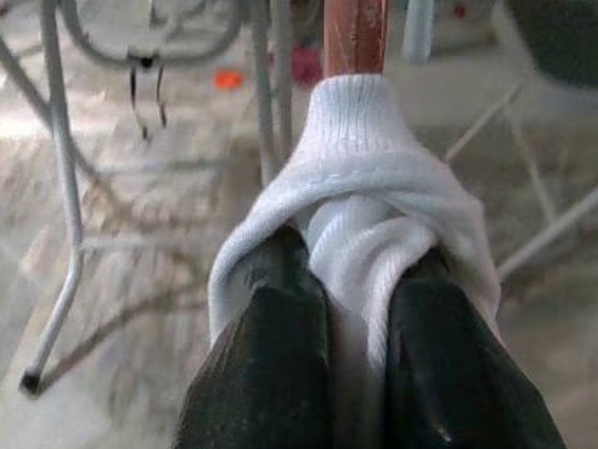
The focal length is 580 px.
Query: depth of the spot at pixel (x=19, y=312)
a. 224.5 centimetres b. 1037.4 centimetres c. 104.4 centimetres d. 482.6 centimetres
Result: c.
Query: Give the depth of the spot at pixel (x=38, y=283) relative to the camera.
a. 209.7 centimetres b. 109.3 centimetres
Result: b.
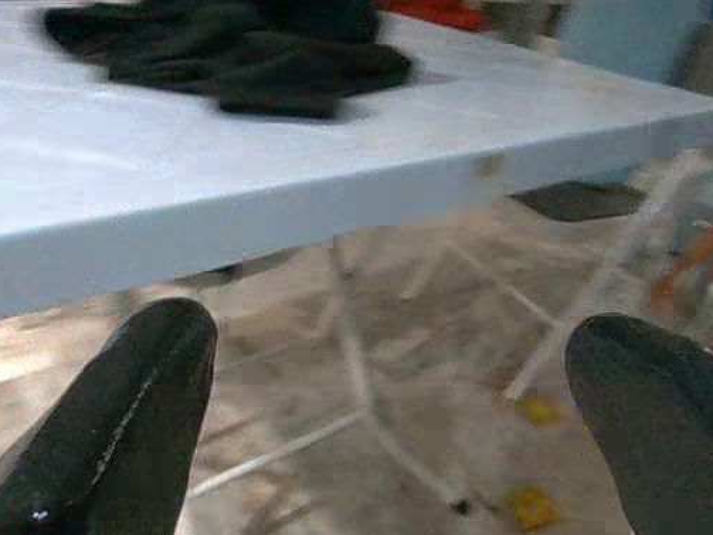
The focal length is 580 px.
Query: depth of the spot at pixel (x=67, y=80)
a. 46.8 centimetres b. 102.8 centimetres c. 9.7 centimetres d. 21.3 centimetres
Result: a.
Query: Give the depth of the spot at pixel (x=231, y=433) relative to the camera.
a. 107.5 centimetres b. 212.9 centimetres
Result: a.
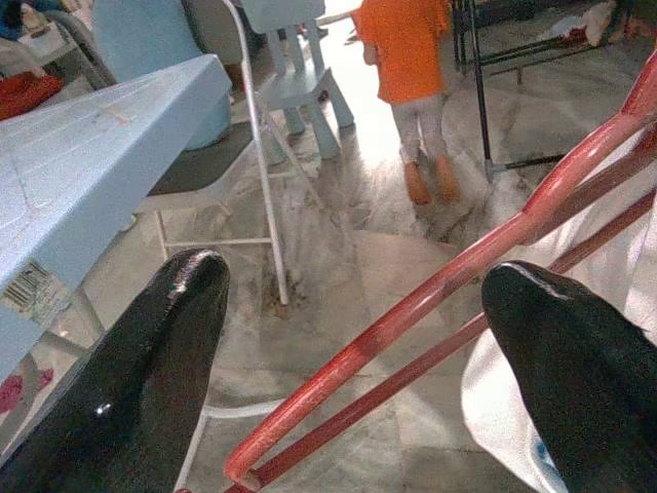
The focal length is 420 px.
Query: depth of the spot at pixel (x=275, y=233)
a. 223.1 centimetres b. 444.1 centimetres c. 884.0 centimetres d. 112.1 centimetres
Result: d.
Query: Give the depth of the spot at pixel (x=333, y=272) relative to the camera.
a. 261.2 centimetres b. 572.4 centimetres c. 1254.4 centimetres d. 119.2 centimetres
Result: d.
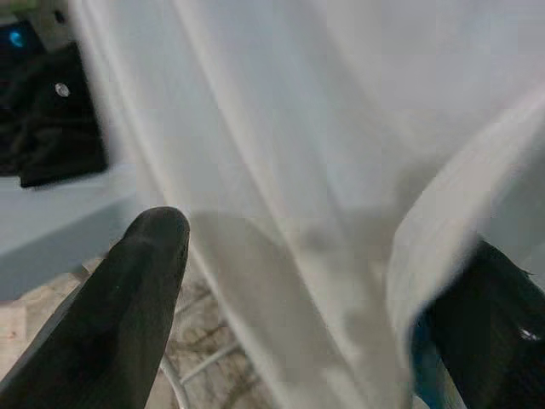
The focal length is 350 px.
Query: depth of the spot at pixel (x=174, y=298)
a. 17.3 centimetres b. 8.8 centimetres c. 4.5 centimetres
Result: b.
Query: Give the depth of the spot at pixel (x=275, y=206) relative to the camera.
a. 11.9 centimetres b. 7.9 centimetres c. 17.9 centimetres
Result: a.
